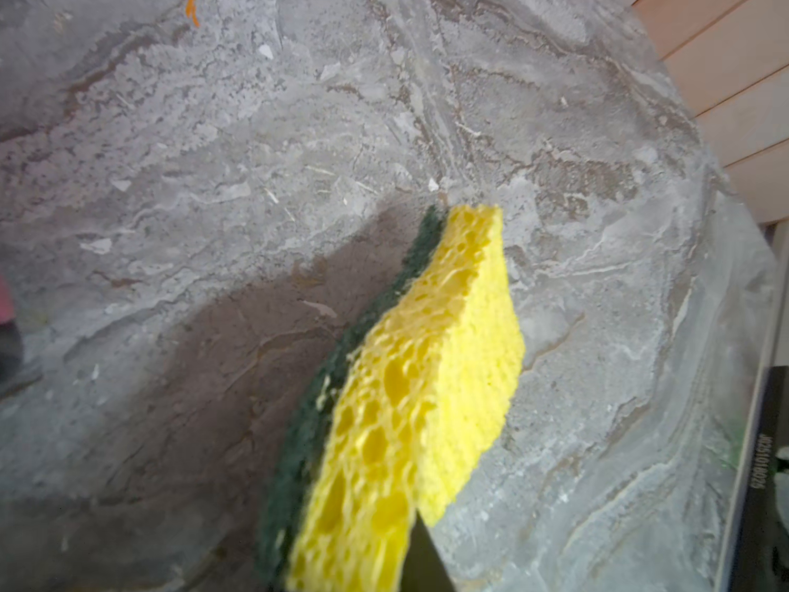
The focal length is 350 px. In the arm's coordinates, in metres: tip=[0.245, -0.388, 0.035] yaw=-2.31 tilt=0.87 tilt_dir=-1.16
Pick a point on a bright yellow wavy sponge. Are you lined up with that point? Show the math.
Bright yellow wavy sponge: pixel (416, 475)
Going straight down, the gripper lands at: (332, 483)
Gap right in the image ≈ -0.007 m (measured in the arm's xy plane; from this camera angle, the point appears right of the landing spot)
Gap up in the image ≈ 0.010 m
Image right, in the arm's axes = (cos(yaw), sin(yaw)) = (cos(-2.31), sin(-2.31)) = (-0.674, -0.739)
Image up, in the arm's axes = (-sin(yaw), cos(yaw)) = (0.739, -0.674)
Move = gap right × image right + gap up × image up = -0.007 × (-0.674, -0.739) + 0.010 × (0.739, -0.674) = (0.012, -0.002) m
Goal = tip + move = (0.245, -0.388) + (0.012, -0.002) = (0.257, -0.390) m
Length of the move = √(0.012² + (-0.002)²) = 0.012 m
Lined up (within 0.02 m)? 0.012 < 0.02, so yes
